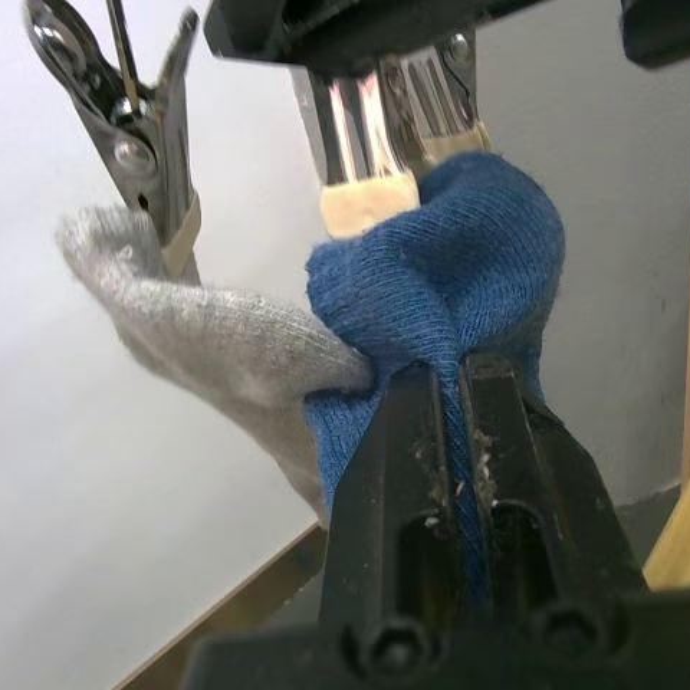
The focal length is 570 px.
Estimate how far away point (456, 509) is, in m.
0.067
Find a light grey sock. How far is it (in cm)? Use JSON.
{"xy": [250, 352], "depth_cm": 9.2}
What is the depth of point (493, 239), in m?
0.105
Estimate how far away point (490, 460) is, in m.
0.070
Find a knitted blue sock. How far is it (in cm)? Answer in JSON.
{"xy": [454, 276], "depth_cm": 10.4}
